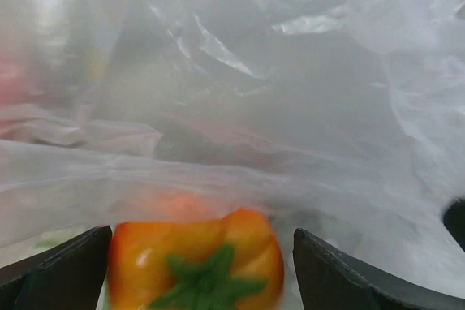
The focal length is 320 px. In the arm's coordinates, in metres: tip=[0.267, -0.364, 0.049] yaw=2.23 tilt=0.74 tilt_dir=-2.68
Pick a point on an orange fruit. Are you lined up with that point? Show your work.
Orange fruit: pixel (199, 284)
Going straight down, the gripper lands at: (201, 234)
Offset right in the picture ≈ -0.003 m
Offset up in the picture ≈ -0.014 m
Picture right, in the arm's axes = (cos(yaw), sin(yaw)) = (cos(2.23), sin(2.23)) = (-0.612, 0.790)
Picture up, in the arm's axes = (-sin(yaw), cos(yaw)) = (-0.790, -0.612)
Move = offset right × picture right + offset up × picture up = -0.003 × (-0.612, 0.790) + (-0.014) × (-0.790, -0.612) = (0.013, 0.006) m
Target = tip + move = (0.267, -0.364) + (0.013, 0.006) = (0.280, -0.358) m
Distance to move = √(0.013² + 0.006²) = 0.014 m
Lined up (within 0.02 m)? 0.014 < 0.02, so yes
